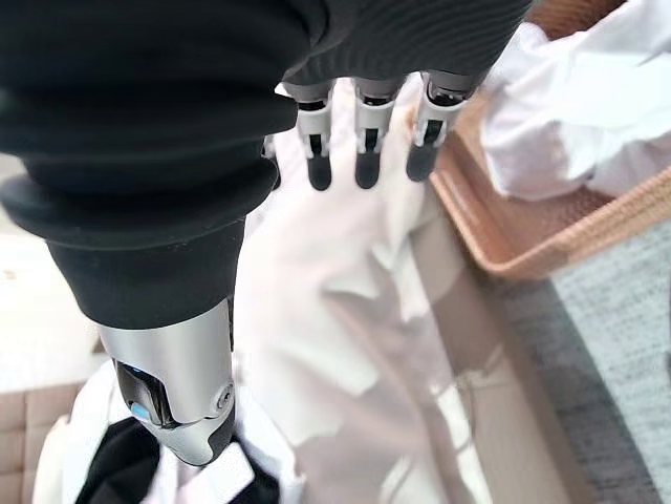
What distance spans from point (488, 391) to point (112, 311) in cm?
41.8

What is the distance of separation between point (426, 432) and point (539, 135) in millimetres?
363

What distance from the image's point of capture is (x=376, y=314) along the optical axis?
425mm

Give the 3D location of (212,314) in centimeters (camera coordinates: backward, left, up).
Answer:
(-7.6, 2.5, -1.1)

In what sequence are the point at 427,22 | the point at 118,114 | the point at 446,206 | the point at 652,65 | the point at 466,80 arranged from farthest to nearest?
the point at 446,206 > the point at 652,65 > the point at 466,80 > the point at 427,22 > the point at 118,114

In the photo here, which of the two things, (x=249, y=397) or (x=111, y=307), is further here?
(x=249, y=397)

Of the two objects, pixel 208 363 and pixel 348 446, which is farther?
pixel 348 446

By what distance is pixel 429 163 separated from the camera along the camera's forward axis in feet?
0.527

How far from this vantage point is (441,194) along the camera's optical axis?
1.390 ft

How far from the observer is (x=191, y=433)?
0.284ft

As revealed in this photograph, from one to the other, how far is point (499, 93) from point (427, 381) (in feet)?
1.195

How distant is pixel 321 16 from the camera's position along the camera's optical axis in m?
0.060

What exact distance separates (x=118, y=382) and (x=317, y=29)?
88 mm

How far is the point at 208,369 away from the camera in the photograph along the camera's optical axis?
8.0 centimetres

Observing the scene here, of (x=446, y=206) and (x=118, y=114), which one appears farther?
(x=446, y=206)

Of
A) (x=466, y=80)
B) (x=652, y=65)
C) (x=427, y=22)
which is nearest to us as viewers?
(x=427, y=22)

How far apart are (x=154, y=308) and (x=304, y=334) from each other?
32.3cm

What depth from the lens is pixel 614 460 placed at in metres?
0.458

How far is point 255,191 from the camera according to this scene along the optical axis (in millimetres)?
66

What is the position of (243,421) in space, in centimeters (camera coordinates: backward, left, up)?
(-37.1, 8.5, -17.1)

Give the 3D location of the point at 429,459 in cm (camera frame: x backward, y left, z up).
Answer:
(-36.0, -11.8, -20.7)

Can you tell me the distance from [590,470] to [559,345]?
177 millimetres

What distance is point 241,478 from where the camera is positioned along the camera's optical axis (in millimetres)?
319
